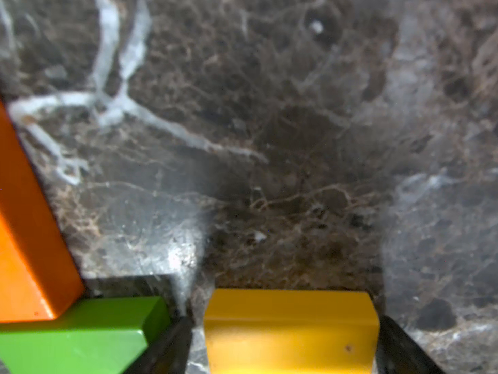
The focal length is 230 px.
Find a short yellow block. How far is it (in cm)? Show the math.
Location: (288, 335)
Endpoints: (204, 332), (378, 338)
Apparent span = √((378 − 204)² + (338 − 332)²) = 174 px
Physical span ≈ 6.0 cm
Distance from the camera = focal length × physical span ÷ apparent span = 230 × 6.0 ÷ 174 = 7.9 cm
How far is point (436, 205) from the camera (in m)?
0.077
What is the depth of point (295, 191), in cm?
7.7
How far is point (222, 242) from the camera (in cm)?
8.5
